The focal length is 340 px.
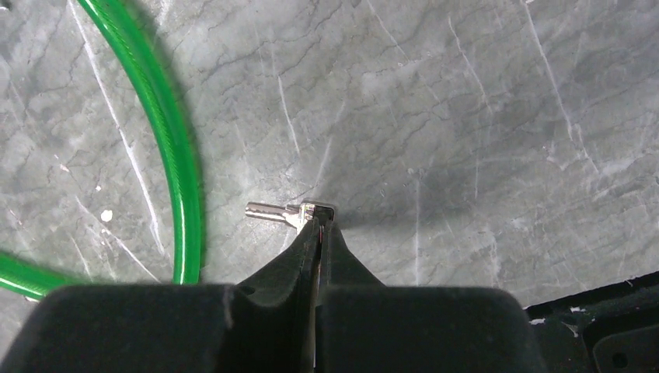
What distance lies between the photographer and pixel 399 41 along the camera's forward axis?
121 mm

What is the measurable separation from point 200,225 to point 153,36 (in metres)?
0.082

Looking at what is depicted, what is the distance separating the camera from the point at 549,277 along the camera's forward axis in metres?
0.155

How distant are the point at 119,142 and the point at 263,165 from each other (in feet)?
0.218

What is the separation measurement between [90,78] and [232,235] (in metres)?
0.090

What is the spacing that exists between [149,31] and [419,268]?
0.152 meters

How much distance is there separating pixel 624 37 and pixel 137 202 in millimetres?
208

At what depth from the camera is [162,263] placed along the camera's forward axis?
177mm

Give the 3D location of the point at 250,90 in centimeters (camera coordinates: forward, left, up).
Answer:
(13.4, 3.4, 3.7)

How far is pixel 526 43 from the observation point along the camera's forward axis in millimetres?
116

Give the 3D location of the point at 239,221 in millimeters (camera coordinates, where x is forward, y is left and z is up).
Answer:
(160, 46, -18)

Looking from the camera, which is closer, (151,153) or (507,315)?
(507,315)

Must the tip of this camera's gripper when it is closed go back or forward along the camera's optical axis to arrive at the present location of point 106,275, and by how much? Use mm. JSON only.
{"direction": "forward", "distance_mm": 36}

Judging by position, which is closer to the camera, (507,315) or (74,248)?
(507,315)

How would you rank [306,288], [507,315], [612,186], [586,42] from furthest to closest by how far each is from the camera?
1. [612,186]
2. [586,42]
3. [306,288]
4. [507,315]

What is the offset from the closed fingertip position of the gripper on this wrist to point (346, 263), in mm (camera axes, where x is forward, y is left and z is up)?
(-56, -9, -3)

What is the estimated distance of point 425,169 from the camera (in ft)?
0.458

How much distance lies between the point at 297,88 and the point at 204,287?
0.357ft

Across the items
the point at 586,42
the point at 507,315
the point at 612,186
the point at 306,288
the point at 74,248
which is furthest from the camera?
the point at 74,248

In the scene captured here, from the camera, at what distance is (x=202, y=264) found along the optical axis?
0.174 m

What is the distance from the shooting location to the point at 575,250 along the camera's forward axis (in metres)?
0.148

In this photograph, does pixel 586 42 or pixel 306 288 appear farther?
pixel 586 42

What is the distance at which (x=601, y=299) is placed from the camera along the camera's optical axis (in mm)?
157

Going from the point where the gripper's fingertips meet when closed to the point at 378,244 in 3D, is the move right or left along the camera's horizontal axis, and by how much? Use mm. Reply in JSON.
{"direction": "right", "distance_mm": 26}

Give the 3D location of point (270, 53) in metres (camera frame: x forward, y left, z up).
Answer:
(0.127, 0.024, 0.050)

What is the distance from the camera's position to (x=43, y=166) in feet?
0.522

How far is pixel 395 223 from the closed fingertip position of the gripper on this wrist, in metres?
0.033
